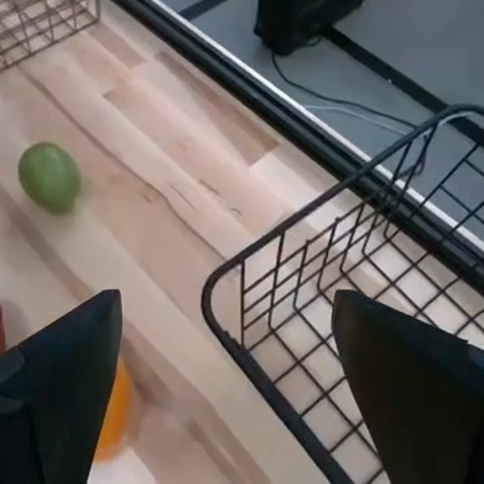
The orange-yellow tomato: left or right of the hand? left
The basket @ (x=430, y=244): left or right of the hand? right
To line the tool tip up with the orange-yellow tomato, do you move up or down in the image? down
Compute the distance along the gripper's forward axis from the finger tips to the orange-yellow tomato. 10.9 cm
Along the gripper's axis, how far is the basket @ (x=430, y=244) ahead of the jaws? 23.0 cm
